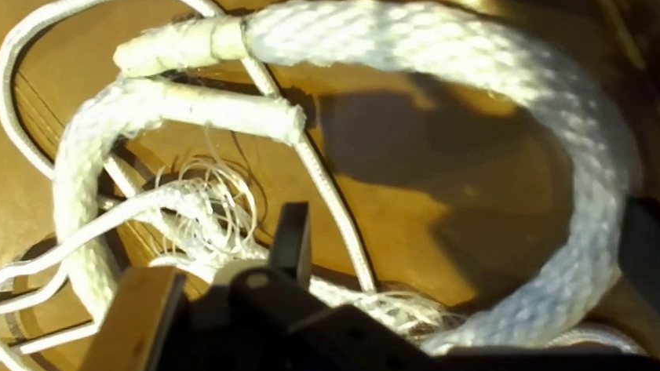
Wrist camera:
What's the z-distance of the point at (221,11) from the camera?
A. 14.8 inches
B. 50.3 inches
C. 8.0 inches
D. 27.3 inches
C. 8.0 inches
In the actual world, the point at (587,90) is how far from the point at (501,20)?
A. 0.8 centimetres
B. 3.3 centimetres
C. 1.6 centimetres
B. 3.3 centimetres
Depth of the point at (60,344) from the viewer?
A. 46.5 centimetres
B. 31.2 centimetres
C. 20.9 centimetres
B. 31.2 centimetres
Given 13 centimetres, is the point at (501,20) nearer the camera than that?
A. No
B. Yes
A. No
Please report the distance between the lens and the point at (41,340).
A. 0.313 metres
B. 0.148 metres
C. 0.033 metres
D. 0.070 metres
A. 0.313 metres
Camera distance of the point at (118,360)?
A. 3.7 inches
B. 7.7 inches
A. 3.7 inches
